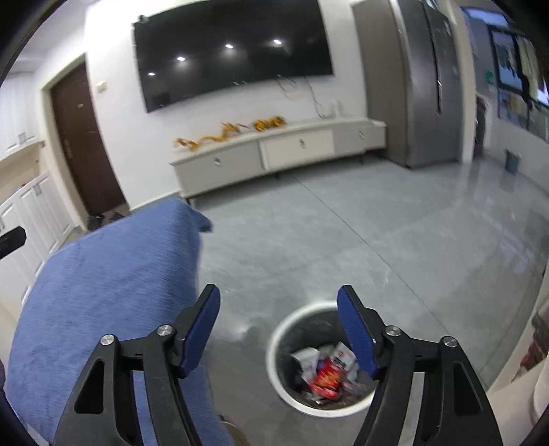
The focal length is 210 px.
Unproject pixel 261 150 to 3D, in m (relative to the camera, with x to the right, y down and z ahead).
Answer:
(-0.126, -0.601, 1.440)

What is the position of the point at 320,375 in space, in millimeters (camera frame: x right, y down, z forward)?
(95, 319, 396)

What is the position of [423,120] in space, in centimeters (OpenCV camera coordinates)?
(122.7, -96.6, 129.3)

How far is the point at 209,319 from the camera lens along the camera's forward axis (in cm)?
10.0

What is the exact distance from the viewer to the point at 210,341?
66.4 cm

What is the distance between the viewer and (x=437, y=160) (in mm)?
1576

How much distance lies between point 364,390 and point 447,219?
44.63 inches

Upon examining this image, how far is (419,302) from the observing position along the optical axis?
637 millimetres

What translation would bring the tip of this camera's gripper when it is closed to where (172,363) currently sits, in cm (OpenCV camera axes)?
(-4.2, 1.3, -6.8)

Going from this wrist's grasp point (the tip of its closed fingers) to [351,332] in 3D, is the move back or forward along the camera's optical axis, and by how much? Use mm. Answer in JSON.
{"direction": "back", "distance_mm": 38}

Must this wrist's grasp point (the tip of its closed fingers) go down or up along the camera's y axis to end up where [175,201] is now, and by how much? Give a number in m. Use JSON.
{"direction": "up", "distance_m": 0.122}

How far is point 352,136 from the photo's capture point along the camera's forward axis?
1.57 m

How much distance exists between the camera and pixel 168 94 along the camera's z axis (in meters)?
1.16

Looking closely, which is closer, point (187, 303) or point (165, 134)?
point (187, 303)

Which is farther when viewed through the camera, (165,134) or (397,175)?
(397,175)

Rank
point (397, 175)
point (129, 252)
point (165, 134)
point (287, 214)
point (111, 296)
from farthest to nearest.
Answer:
point (397, 175), point (165, 134), point (287, 214), point (129, 252), point (111, 296)

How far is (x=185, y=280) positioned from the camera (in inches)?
12.96

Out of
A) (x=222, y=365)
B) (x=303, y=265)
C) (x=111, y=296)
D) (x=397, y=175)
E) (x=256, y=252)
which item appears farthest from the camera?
(x=397, y=175)

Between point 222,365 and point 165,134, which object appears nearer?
point 222,365

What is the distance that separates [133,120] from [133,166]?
0.40 meters

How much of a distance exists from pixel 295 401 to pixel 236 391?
0.34m

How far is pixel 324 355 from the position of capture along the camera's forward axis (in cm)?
44.2

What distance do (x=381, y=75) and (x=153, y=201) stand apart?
234.6cm

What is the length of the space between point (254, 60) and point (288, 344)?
5.804 feet

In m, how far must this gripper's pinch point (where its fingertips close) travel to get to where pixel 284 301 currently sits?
0.68

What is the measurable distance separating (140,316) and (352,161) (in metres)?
2.01

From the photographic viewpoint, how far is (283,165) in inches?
61.47
